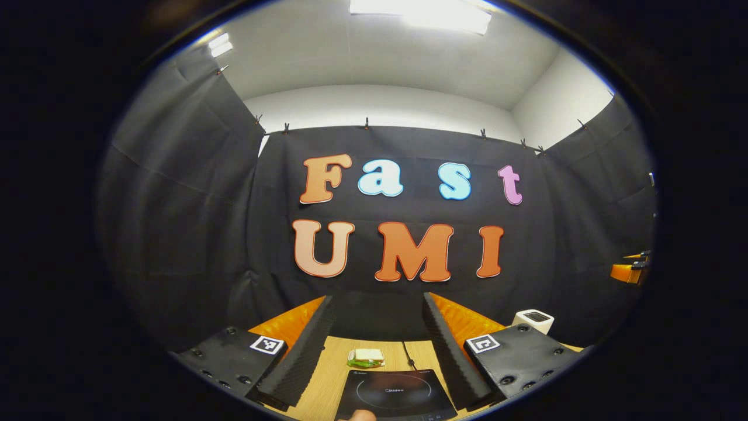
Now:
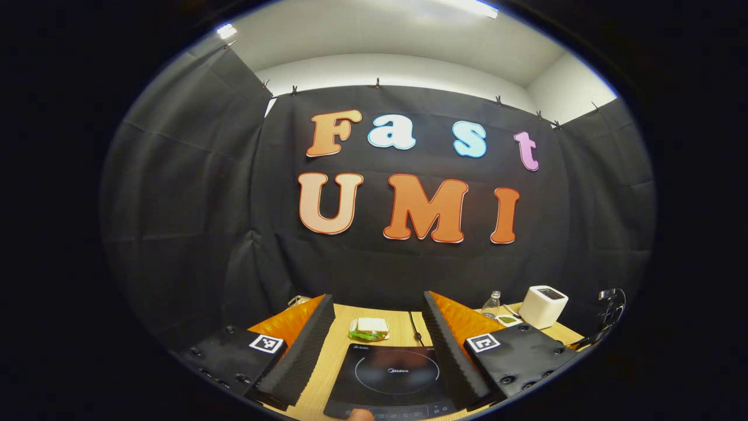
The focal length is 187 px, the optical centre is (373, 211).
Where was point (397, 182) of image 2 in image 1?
[386, 230]
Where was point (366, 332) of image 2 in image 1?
[364, 361]
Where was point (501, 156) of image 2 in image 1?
[485, 195]
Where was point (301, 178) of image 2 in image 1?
[295, 224]
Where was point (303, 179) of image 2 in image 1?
[297, 225]
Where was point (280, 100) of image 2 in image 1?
[273, 138]
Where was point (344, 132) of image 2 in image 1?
[335, 178]
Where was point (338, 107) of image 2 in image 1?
[329, 150]
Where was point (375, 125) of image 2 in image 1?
[364, 171]
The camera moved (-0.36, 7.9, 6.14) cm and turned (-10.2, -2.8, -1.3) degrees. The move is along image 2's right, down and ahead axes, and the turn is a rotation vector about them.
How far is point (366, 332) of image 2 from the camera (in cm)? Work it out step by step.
Match in image 1: (364, 361)
Lens distortion: too large to triangulate
Estimated depth ≈ 48.0 cm
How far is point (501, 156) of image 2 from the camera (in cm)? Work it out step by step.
Match in image 1: (485, 195)
Lens distortion: too large to triangulate
Estimated depth ≈ 71.7 cm
